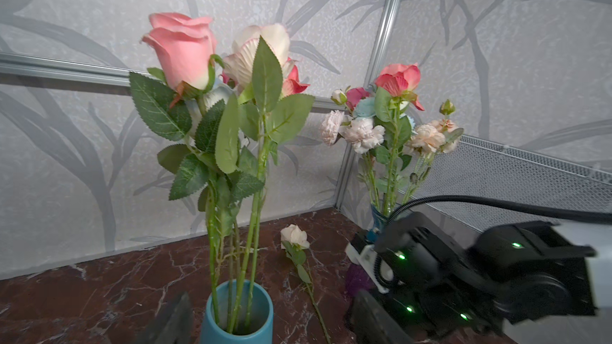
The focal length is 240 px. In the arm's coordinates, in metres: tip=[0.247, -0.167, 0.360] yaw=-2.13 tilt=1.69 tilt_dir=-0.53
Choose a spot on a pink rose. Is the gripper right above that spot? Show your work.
Pink rose: at (182, 40)
Where the gripper would land: below the image
Error right in the image ≈ -0.082 m
Error up in the image ≈ 0.123 m
Image right, in the arm's axes = (cos(yaw), sin(yaw)) = (cos(-2.13), sin(-2.13)) = (-0.531, -0.848)
Image up, in the arm's axes = (-sin(yaw), cos(yaw)) = (0.848, -0.531)
Move = error right · image right + error up · image up = -0.082 · (-0.531, -0.848) + 0.123 · (0.848, -0.531) = (0.148, 0.004) m
Goal = tip + move = (0.247, -0.167) + (0.148, 0.004) = (0.395, -0.163) m
Distance to move = √(0.148² + 0.004²) = 0.148 m
Lined up (within 0.02 m)? 0.148 ≥ 0.02, so no
